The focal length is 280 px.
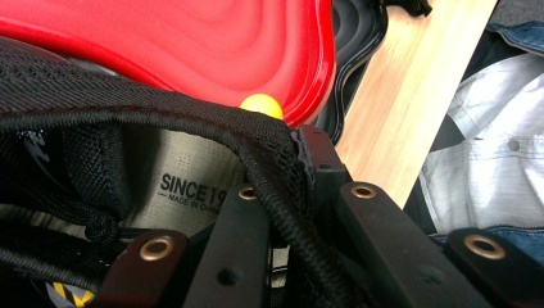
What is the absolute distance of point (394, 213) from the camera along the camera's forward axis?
0.070m

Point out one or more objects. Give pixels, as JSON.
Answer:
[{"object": "black shoe", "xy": [77, 128]}]

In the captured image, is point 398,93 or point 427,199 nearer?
point 398,93

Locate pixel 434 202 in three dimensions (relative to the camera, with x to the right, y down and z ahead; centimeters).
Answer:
(30.2, 8.9, 51.7)

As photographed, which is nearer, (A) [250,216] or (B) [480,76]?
(A) [250,216]

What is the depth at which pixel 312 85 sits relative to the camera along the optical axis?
8.28 inches

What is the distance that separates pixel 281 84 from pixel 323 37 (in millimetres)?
46

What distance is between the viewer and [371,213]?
70mm

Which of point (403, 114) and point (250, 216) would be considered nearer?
point (250, 216)

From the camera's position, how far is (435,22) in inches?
19.09

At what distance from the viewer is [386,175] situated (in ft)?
1.587

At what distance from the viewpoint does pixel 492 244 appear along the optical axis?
0.199ft

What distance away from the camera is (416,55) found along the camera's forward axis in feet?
1.602

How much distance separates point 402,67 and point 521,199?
275mm

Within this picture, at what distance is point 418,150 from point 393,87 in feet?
0.392

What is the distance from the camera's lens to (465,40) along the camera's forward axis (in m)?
0.468

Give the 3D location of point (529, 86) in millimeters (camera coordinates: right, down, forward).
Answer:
(399, -105, 430)
